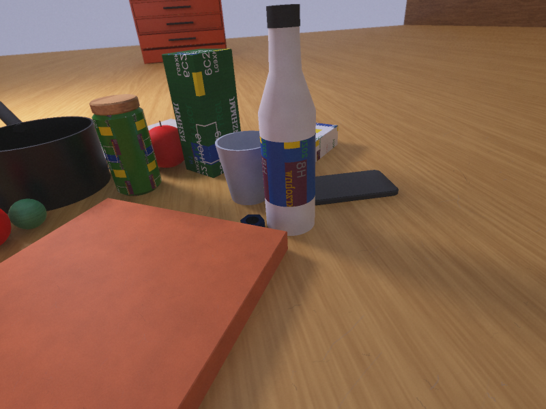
Guess how far the ball at x=27, y=213 is from the lens. Tell me briefly. Answer: Around 39.7 centimeters.
does the camera sit more than 24 centimeters from the phone at x=353, y=187 Answer: yes
Less than 20 centimeters between the lens and the pot at x=50, y=163? Answer: no
Where along the depth axis is the cup at x=242, y=165, counting from the camera? Answer in a sentence. Answer: It's 39.9 centimeters away.
